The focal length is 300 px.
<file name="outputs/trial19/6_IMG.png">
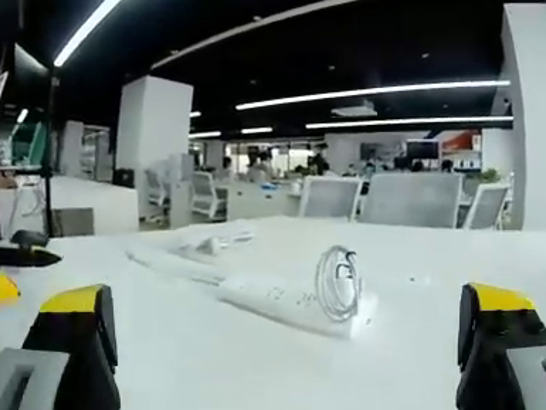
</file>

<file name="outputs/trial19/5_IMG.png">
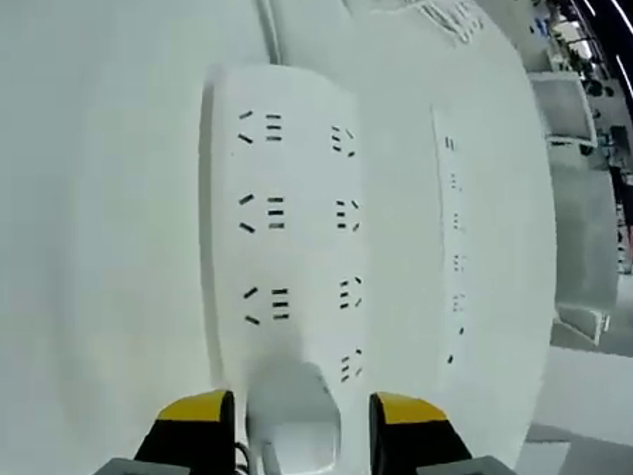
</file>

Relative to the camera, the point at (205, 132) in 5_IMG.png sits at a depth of 15 centimeters.
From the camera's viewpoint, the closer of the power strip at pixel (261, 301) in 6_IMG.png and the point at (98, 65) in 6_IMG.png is the power strip at pixel (261, 301) in 6_IMG.png.
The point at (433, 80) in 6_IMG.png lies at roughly 385 centimeters from the camera.
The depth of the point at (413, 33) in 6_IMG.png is 278 centimeters.
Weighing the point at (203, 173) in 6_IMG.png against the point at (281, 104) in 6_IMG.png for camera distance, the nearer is the point at (203, 173) in 6_IMG.png.
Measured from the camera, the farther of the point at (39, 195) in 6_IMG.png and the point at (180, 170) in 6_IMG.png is the point at (180, 170) in 6_IMG.png.
